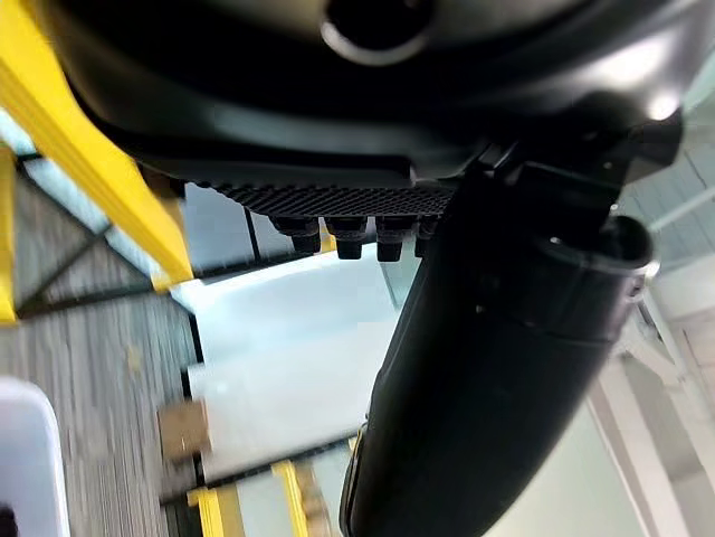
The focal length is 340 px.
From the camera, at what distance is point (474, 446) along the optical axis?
0.069 metres

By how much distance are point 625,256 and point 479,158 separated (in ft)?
0.091

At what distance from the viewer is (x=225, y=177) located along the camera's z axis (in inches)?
2.42

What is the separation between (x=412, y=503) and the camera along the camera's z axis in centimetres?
7.8

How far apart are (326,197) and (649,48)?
0.188ft

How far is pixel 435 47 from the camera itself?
0.044 metres

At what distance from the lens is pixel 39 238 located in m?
1.043

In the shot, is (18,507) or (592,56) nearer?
(592,56)

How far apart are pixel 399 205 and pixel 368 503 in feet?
0.245

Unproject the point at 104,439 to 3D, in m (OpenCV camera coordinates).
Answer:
(-0.907, 0.531, 1.150)

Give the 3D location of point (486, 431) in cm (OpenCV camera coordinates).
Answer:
(2.2, 2.9, 6.7)

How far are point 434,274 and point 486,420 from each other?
0.030 m

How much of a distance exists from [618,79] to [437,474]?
3.02 inches

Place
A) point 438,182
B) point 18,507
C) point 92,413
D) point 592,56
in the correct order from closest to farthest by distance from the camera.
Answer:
point 592,56 → point 438,182 → point 18,507 → point 92,413

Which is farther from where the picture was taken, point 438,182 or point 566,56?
point 438,182

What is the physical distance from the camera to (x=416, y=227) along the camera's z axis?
0.127 meters

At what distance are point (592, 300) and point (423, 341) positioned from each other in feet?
0.097

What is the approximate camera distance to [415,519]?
0.080 metres

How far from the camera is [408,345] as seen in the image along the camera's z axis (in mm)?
71

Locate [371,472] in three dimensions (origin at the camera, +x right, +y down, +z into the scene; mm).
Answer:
(0, 46, 83)

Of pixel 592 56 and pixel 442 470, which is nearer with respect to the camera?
pixel 592 56

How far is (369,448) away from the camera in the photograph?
0.274ft

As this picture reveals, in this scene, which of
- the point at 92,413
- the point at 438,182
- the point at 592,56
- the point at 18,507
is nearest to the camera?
the point at 592,56
